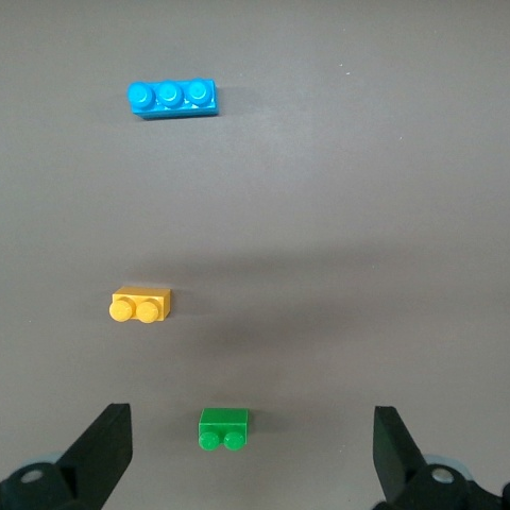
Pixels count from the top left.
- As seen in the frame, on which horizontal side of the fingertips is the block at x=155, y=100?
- Left
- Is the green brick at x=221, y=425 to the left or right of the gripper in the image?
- Left
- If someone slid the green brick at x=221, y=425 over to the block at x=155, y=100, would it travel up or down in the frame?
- Up
